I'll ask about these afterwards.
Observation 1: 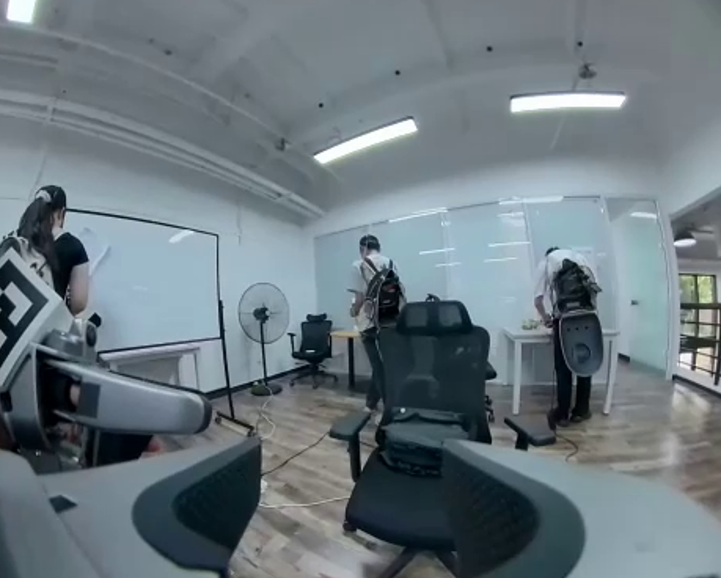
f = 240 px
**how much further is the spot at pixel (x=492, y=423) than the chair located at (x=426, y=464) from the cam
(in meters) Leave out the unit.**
1.11

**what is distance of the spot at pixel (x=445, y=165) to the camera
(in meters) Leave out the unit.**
3.39

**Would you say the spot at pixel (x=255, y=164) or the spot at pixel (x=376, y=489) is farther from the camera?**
spot at pixel (x=255, y=164)

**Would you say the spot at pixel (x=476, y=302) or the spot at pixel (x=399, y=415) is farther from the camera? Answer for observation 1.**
spot at pixel (x=476, y=302)

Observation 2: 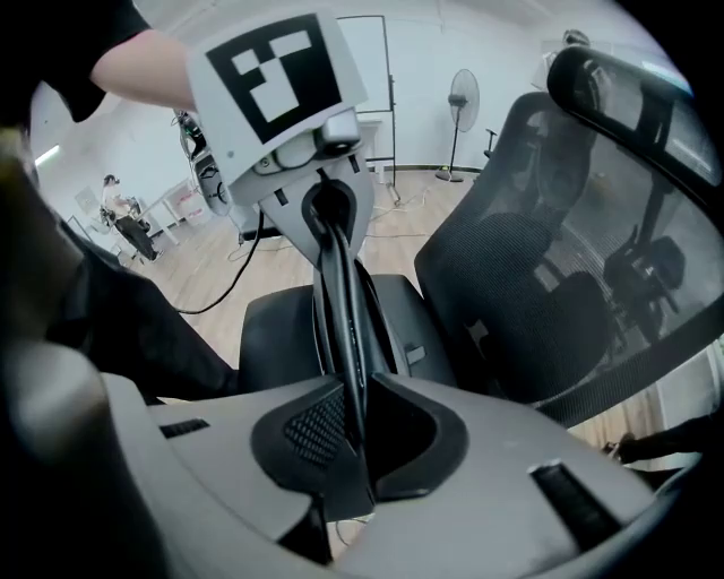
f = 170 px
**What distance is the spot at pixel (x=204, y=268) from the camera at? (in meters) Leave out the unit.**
1.36

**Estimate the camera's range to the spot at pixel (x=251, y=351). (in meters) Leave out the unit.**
0.36

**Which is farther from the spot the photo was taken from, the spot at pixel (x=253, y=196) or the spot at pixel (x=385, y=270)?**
spot at pixel (x=385, y=270)

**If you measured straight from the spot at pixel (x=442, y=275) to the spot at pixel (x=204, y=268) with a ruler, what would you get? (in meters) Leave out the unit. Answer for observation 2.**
2.06

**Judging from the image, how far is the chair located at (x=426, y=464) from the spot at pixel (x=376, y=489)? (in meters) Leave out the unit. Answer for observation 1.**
0.23

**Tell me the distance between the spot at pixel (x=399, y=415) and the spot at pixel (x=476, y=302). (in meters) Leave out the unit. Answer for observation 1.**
2.61

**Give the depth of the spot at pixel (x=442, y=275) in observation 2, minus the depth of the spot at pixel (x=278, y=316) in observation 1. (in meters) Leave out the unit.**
-2.64

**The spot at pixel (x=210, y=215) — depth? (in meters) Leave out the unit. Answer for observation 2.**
2.05

